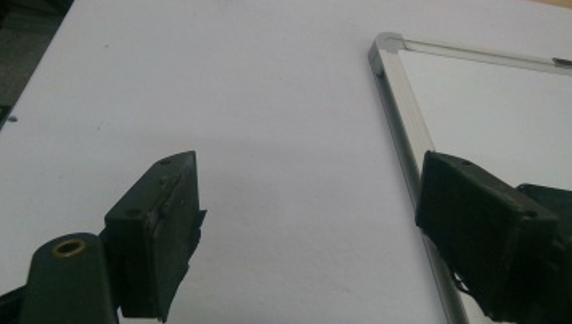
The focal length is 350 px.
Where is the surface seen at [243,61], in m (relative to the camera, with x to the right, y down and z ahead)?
(-0.029, -0.068, 0.237)

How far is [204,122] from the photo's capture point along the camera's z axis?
0.198 metres

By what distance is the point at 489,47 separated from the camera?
323 millimetres

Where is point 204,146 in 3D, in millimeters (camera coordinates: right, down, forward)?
(-44, -8, 188)

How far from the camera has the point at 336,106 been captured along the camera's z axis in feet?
0.754

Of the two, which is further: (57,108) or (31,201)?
(57,108)

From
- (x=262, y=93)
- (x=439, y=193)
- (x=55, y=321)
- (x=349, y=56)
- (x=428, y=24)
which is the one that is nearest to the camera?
(x=55, y=321)

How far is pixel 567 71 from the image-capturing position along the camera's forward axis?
0.298 metres

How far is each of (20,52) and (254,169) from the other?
1.323 m

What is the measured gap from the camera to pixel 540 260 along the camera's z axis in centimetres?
7.2

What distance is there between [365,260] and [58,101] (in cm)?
18.2

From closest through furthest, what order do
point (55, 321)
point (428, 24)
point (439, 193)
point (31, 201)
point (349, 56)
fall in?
point (55, 321) → point (439, 193) → point (31, 201) → point (349, 56) → point (428, 24)

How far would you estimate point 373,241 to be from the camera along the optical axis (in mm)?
176

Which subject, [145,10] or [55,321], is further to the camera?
[145,10]

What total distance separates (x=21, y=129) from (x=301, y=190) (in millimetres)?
146

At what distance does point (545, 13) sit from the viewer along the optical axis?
1.301 ft

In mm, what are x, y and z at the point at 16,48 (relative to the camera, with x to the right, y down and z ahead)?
(-895, -377, 1127)

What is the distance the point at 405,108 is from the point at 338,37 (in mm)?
91

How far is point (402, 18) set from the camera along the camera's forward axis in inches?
12.62

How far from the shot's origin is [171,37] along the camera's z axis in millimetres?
236

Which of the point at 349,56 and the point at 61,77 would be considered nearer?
the point at 61,77

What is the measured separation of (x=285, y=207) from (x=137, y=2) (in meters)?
0.192

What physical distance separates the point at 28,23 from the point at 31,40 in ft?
0.324
